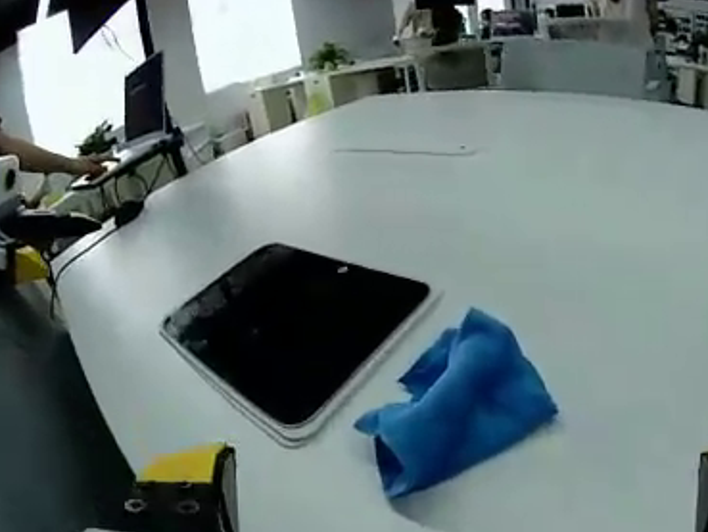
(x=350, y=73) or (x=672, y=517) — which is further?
(x=350, y=73)

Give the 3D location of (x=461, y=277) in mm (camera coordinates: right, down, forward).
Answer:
(87, 9, 320)

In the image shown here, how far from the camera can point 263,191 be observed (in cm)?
67.1

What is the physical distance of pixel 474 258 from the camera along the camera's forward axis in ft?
1.114

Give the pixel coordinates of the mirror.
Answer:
[298, 331]

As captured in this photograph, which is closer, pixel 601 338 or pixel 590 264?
pixel 601 338

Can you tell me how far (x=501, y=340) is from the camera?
209 millimetres

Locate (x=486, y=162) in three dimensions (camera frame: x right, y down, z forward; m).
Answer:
(0.189, -0.154, 0.553)

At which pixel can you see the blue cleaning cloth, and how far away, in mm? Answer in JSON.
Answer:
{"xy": [459, 400], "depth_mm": 185}

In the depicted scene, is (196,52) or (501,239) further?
(196,52)

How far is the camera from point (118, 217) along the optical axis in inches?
30.50

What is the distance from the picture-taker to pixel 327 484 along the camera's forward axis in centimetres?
19.5

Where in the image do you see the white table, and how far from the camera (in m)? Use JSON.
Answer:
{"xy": [655, 248], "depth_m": 0.284}

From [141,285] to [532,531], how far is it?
1.649ft

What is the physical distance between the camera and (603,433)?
169 millimetres

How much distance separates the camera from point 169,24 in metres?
4.033

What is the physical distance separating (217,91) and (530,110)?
487.7 cm

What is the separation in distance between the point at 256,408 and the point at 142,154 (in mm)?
992

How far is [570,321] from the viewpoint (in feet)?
0.798

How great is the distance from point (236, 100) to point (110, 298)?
5167 millimetres
